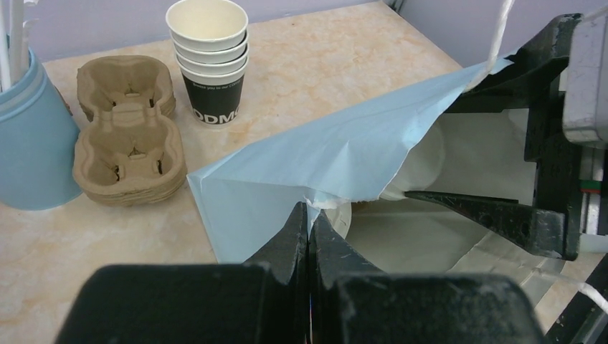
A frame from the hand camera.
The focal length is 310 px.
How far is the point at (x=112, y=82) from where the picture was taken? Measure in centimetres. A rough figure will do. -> 42 centimetres.
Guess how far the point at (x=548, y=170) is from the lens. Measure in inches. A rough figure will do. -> 6 inches.
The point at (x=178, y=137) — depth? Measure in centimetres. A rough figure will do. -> 36 centimetres.
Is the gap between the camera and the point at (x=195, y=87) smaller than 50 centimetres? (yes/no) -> Yes.
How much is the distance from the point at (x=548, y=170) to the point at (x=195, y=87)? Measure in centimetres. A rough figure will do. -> 37 centimetres.
